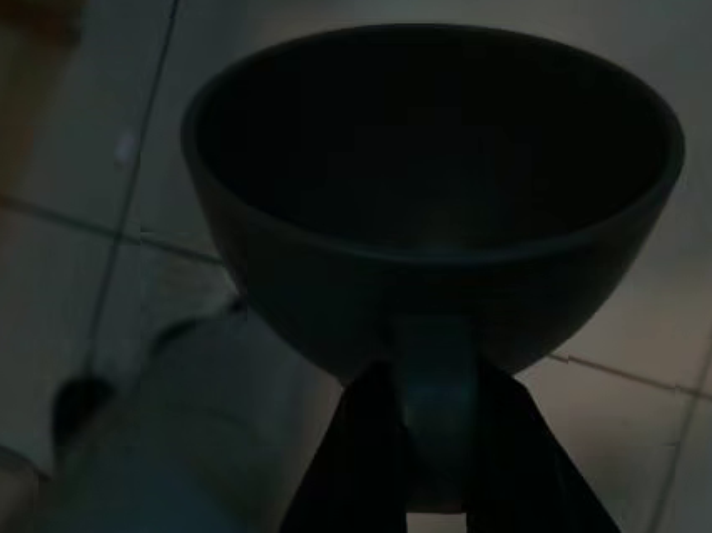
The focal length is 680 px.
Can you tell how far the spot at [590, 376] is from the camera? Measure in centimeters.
62.5
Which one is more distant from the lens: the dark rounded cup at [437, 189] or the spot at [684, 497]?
spot at [684, 497]
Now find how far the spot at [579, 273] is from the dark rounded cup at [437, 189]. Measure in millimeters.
74
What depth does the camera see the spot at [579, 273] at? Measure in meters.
0.101
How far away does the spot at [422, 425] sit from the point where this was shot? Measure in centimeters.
8.4
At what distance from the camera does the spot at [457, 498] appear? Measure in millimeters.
87
